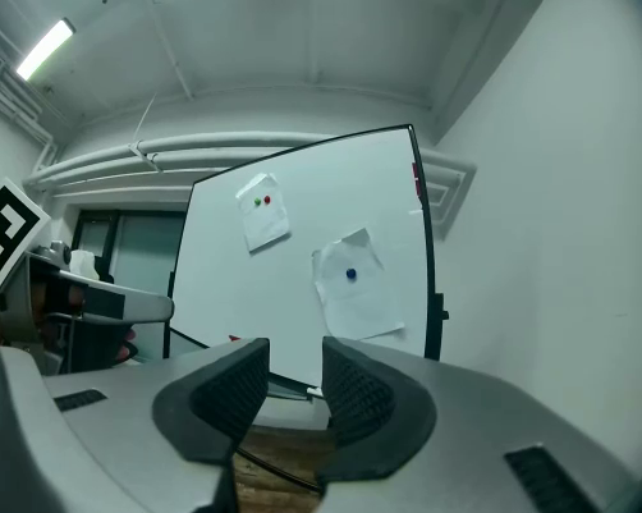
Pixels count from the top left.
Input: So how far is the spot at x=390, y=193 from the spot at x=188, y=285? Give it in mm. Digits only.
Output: 985
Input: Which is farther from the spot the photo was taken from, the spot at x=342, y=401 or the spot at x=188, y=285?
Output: spot at x=188, y=285
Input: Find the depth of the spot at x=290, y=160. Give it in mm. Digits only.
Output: 753
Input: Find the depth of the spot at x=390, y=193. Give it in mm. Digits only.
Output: 584
